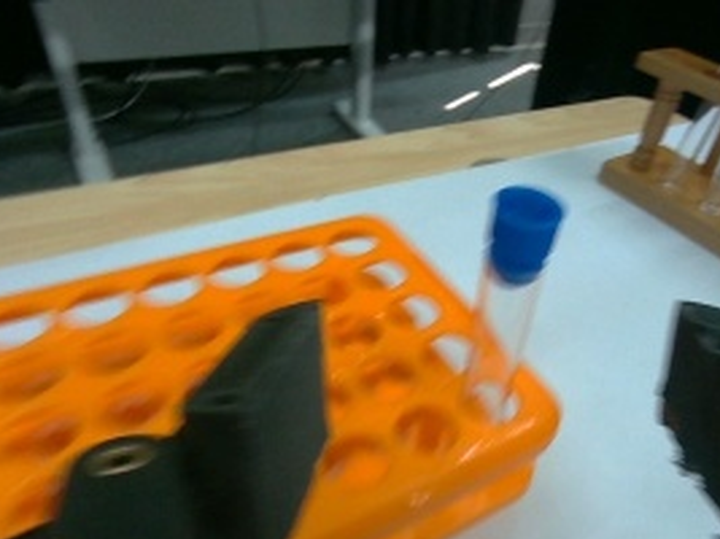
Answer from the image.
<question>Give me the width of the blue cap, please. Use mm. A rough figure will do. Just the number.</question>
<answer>14</answer>
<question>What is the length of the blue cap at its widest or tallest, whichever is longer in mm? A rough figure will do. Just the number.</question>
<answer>21</answer>
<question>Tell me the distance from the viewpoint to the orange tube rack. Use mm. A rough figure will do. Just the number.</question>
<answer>164</answer>
